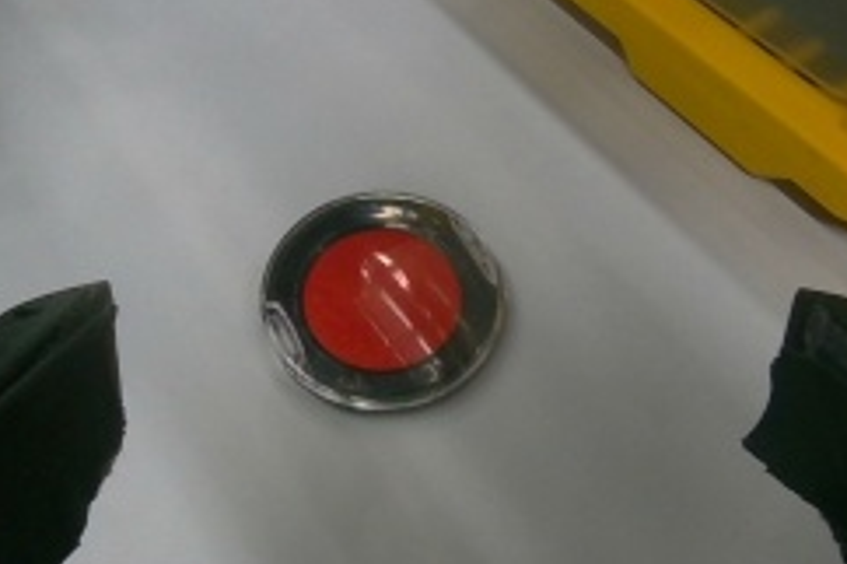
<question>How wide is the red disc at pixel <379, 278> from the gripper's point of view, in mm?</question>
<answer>Probably around 39 mm.</answer>
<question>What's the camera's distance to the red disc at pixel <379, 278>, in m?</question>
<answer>Depth: 0.197 m.</answer>
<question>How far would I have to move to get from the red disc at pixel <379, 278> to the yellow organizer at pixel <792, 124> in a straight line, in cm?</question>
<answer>I'd say 11.3 cm.</answer>
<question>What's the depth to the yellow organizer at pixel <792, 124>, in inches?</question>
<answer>Its depth is about 7.7 in.</answer>
